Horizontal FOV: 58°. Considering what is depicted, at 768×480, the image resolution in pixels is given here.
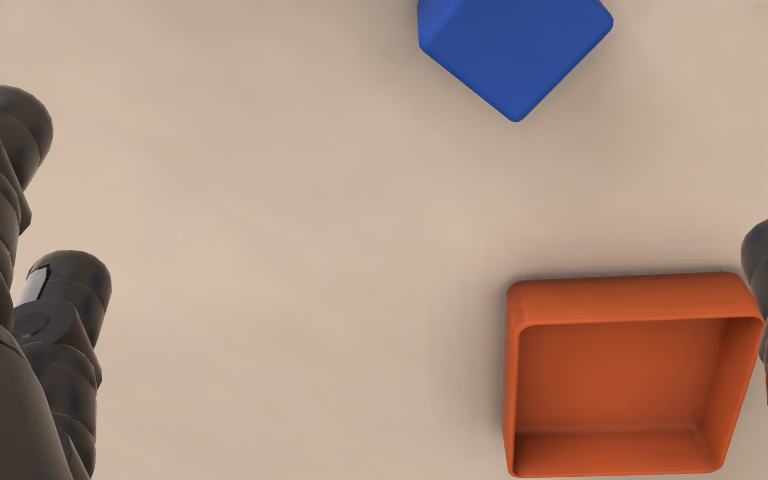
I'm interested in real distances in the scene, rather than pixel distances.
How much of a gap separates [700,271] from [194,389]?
0.953 feet

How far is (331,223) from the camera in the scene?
34.4cm

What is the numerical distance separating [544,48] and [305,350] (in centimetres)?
22.4

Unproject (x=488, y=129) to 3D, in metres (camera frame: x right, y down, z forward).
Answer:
(0.047, -0.050, 0.313)

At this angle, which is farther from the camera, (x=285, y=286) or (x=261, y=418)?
(x=261, y=418)

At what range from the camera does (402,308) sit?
1.226ft

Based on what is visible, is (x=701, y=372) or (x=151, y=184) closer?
(x=151, y=184)

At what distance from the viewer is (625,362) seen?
389mm

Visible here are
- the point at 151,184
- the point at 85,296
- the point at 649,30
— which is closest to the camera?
the point at 85,296

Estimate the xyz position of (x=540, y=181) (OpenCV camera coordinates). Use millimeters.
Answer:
(74, -28, 327)

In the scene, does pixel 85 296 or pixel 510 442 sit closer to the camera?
pixel 85 296

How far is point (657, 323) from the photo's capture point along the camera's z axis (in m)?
0.37

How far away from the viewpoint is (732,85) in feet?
0.98

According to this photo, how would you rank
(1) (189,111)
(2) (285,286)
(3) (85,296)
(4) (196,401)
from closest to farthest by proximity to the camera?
(3) (85,296) < (1) (189,111) < (2) (285,286) < (4) (196,401)

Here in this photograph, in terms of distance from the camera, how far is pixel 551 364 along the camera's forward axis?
0.39 metres

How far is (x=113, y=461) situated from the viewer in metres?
0.45

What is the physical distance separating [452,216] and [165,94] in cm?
14.4

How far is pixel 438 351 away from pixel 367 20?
19.0 cm

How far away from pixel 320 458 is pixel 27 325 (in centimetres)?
34.6

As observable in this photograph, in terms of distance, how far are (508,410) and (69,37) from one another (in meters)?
0.28

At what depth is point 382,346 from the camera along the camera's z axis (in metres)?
0.39

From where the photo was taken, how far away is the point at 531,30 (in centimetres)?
23.7

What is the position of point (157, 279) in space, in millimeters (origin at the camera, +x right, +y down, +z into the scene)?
(-120, 21, 366)
